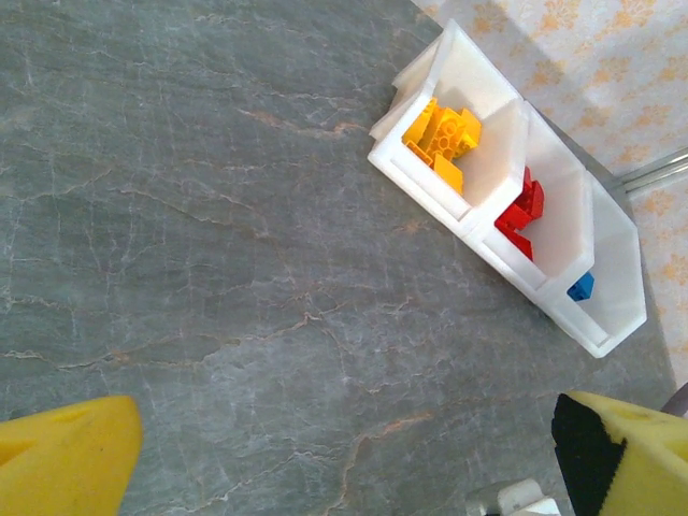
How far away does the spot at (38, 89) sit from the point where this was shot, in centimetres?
Its depth is about 25 cm.
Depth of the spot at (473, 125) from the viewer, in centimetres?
Around 46 cm.
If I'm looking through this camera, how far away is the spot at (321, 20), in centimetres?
Roughly 42 cm.
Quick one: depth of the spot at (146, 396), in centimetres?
Depth: 23 cm.
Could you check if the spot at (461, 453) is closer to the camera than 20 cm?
nope
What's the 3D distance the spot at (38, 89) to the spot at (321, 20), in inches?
I get 11 in.
